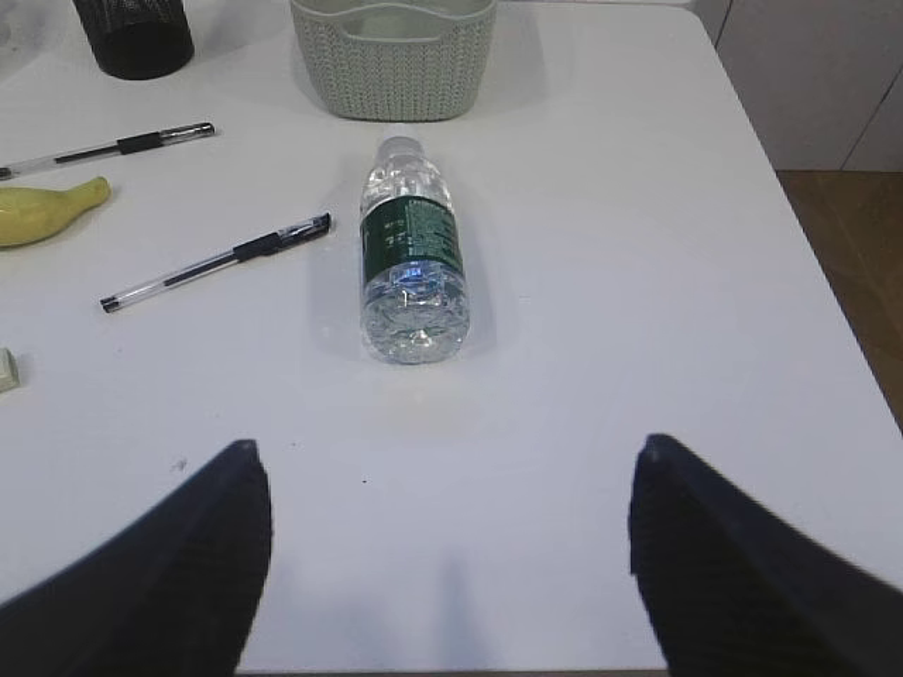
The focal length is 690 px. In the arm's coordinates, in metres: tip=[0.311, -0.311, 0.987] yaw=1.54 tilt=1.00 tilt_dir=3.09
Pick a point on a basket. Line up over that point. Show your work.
Basket: pixel (390, 62)
Where the gripper would land: (418, 643)
Offset right in the image ≈ -0.026 m
Offset up in the image ≈ 0.374 m
Image right, in the arm's axes = (cos(yaw), sin(yaw)) = (cos(1.54), sin(1.54)) = (0.031, 1.000)
Image up, in the arm's axes = (-sin(yaw), cos(yaw)) = (-1.000, 0.031)
Move = offset right × image right + offset up × image up = -0.026 × (0.031, 1.000) + 0.374 × (-1.000, 0.031) = (-0.375, -0.014) m
Target = tip + move = (0.311, -0.311) + (-0.375, -0.014) = (-0.064, -0.325) m
Length of the move = √((-0.375)² + (-0.014)²) = 0.375 m
Lined up to begin with (within 0.02 m)? 0.375 ≥ 0.02, so no
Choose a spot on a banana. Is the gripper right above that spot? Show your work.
Banana: pixel (35, 215)
Where the gripper would land: (418, 643)
Offset right in the image ≈ -0.242 m
Offset up in the image ≈ 0.247 m
Image right, in the arm's axes = (cos(yaw), sin(yaw)) = (cos(1.54), sin(1.54)) = (0.031, 1.000)
Image up, in the arm's axes = (-sin(yaw), cos(yaw)) = (-1.000, 0.031)
Move = offset right × image right + offset up × image up = -0.242 × (0.031, 1.000) + 0.247 × (-1.000, 0.031) = (-0.255, -0.234) m
Target = tip + move = (0.311, -0.311) + (-0.255, -0.234) = (0.056, -0.545) m
Length of the move = √((-0.255)² + (-0.234)²) = 0.346 m
Lined up (within 0.02 m)? 0.346 ≥ 0.02, so no
